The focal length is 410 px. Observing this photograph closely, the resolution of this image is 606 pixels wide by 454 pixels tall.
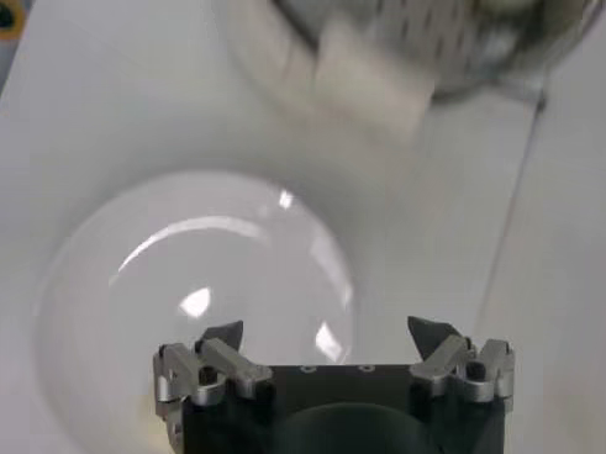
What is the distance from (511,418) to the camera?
18.09 inches

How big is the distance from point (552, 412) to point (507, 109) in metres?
0.375

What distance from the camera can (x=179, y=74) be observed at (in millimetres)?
404

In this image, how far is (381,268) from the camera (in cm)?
49.4

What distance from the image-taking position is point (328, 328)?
45.4 cm

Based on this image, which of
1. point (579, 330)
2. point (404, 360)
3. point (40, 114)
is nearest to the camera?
point (40, 114)

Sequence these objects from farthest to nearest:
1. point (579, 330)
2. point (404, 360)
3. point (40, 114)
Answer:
1. point (404, 360)
2. point (579, 330)
3. point (40, 114)

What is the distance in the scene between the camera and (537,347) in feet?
1.510

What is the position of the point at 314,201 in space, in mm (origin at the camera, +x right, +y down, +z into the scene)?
(12, -28, 459)

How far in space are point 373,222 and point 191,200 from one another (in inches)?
8.31

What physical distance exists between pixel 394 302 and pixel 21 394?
396 millimetres

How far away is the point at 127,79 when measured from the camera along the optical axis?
389 millimetres

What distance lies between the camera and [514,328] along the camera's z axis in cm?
49.5

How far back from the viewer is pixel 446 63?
1.111ft

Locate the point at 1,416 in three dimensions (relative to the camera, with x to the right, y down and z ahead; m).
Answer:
(-0.271, 0.170, 0.368)

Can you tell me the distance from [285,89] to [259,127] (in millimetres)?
54

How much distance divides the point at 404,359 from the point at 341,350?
106mm

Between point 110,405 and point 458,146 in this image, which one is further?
point 458,146

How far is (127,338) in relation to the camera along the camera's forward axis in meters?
0.397

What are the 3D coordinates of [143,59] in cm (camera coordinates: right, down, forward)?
(-15.2, -15.9, 39.2)

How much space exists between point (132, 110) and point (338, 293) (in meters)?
0.278

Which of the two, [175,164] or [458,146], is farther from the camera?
[458,146]

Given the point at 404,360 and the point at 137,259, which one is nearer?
the point at 137,259
